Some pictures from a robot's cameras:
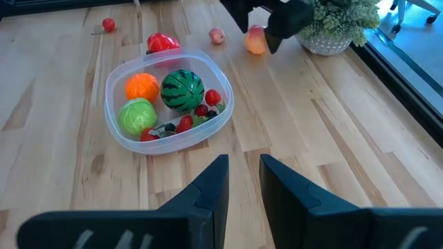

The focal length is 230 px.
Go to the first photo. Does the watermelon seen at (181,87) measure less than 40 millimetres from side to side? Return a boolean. False
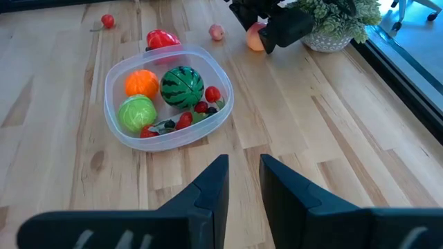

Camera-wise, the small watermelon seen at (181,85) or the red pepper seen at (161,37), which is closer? The small watermelon
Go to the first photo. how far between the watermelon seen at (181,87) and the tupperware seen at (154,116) 55 millimetres
